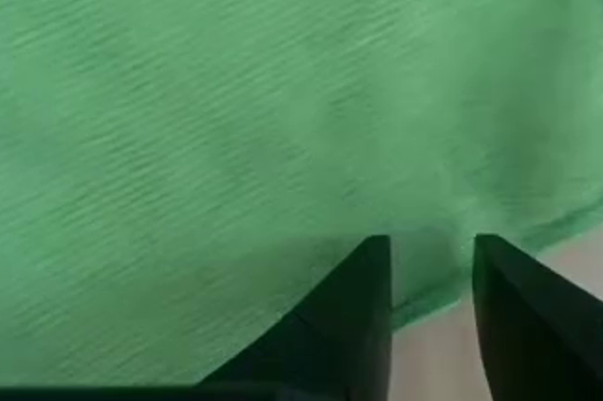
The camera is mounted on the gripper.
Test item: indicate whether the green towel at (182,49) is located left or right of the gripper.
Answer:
Left.
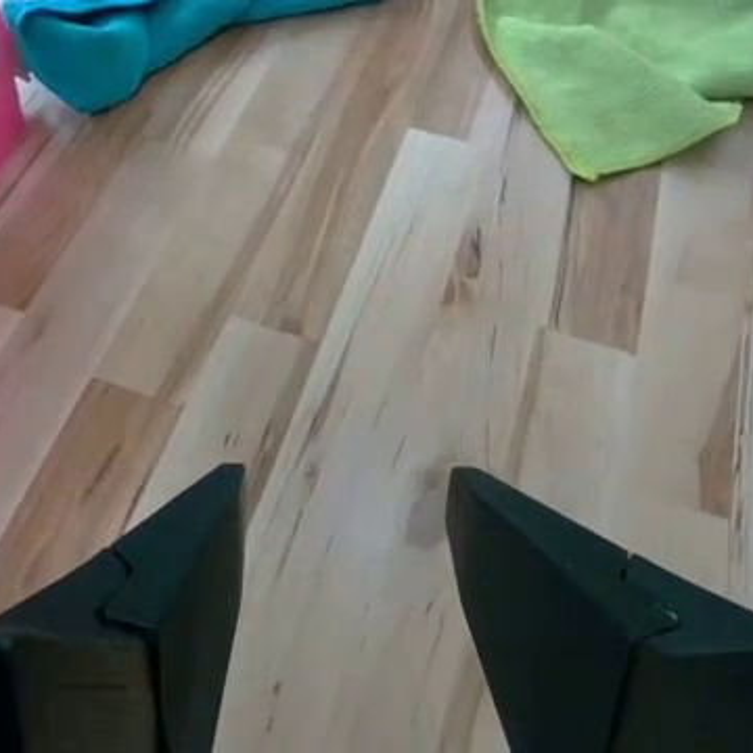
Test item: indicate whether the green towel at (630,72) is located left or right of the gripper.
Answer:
Right.
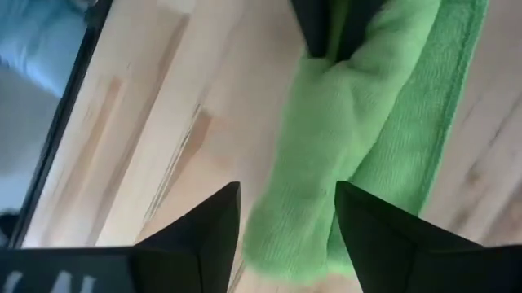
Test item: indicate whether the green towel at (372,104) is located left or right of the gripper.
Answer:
Right.
